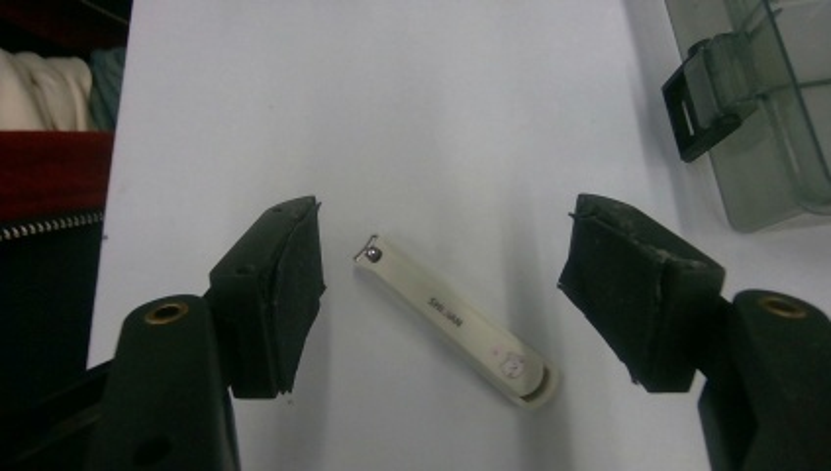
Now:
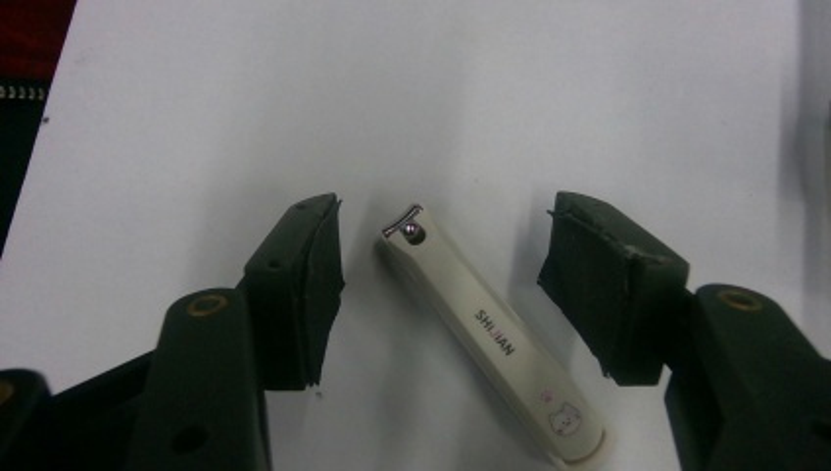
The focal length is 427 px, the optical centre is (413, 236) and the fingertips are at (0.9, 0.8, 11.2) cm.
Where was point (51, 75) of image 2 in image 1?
[104, 200]
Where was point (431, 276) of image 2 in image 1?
[391, 282]
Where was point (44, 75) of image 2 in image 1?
[97, 202]
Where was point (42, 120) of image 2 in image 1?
[102, 238]
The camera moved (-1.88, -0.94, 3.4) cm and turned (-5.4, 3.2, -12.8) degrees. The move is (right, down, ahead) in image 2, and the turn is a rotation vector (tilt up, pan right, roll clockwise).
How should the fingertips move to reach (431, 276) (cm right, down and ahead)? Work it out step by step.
In image 1: (391, 282)
Lens distortion: small
Without the rotation = (391, 282) rotated by (5.4, -3.2, 12.8) degrees = (362, 233)
Parallax in x = 362 - 431 = -69 px
Pixels from centre = 362 - 413 = -51 px
Depth = (focal length × move right - pixels from centre × move ahead) / parallax = (427 × (-1.88) - (-51) × 3.4) / (-69) = (-802.76 - (-173.4)) / (-69) = -629.36 / (-69) = 9.1 cm
Right of the camera = (x - centre x) × depth / focal length = (431 - 413) × 9.1 / 427 = 0.4 cm
Down from the camera = (y - centre y) × depth / focal length = (276 - 236) × 9.1 / 427 = 0.9 cm
From the fingertips = (right, down, depth) - fingertips = (0.4, 0.9, 9.1) - (0.9, 0.8, 11.2) = (-0.5, 0.1, -2.1) cm
If I closed now, would that point be between the fingertips? yes
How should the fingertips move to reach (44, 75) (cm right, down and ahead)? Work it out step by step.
In image 1: (97, 202)
Lens distortion: small
Without the rotation = (97, 202) rotated by (5.4, -3.2, 12.8) degrees = (73, 82)
Parallax in x = 73 - 44 = 29 px
Pixels from centre = 73 - 413 = -340 px
Depth = (focal length × move right - pixels from centre × move ahead) / parallax = (427 × (-1.88) - (-340) × 3.4) / 29 = (-802.76 - (-1156)) / 29 = 353.24 / 29 = 12.2 cm
Right of the camera ≈ -10.7 cm
Down from the camera ≈ -4.7 cm
From the fingertips = (right, down, depth) - fingertips = (-10.7, -4.7, 12.2) - (0.9, 0.8, 11.2) = (-11.6, -5.5, 1.0) cm
If I closed now, would that point be between the fingertips? no
